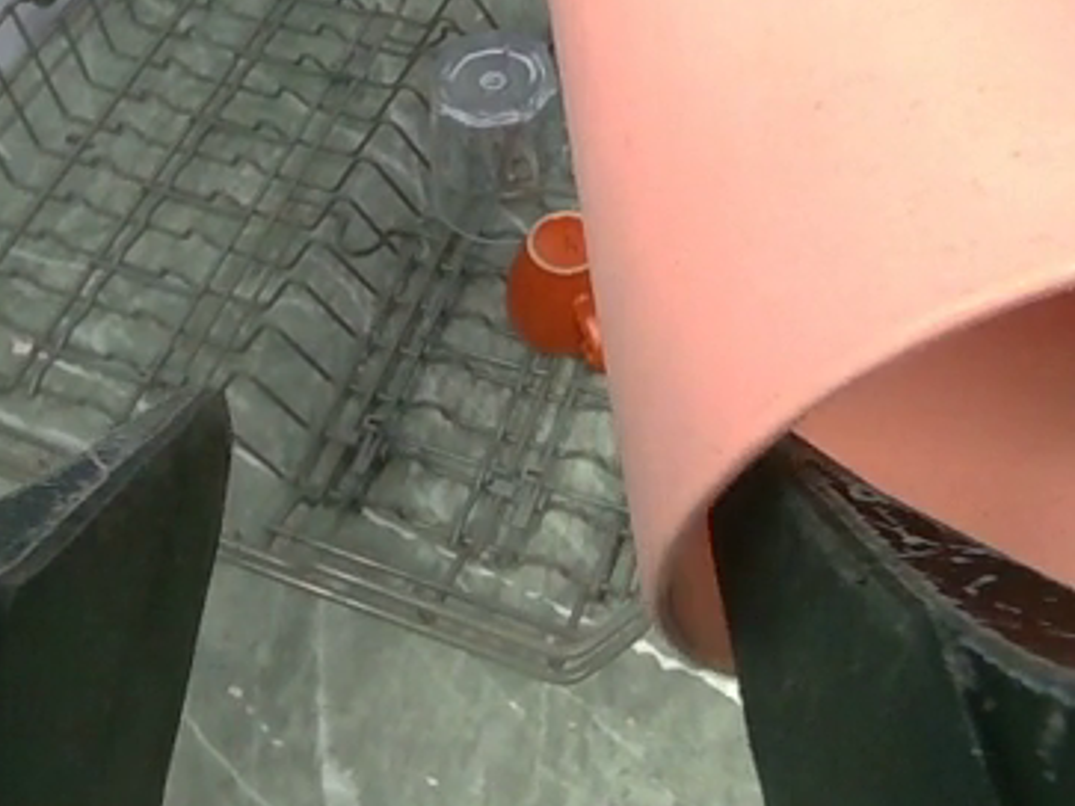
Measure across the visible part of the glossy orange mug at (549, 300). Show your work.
Real span ~ 6.8 cm
Edge pixels: (538, 222), (558, 354)
Apparent span = sqrt((558 - 538)**2 + (354 - 222)**2) = 134 px
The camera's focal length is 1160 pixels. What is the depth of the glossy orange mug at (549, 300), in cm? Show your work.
Distance = focal length * real span / apparent span = 1160 * 6.8 / 134 = 58.9 cm
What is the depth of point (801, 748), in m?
0.11
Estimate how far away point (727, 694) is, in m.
0.50
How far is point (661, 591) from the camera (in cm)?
12.6
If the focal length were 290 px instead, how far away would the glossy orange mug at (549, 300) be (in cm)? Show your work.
Distance = focal length * real span / apparent span = 290 * 6.8 / 134 = 14.7 cm
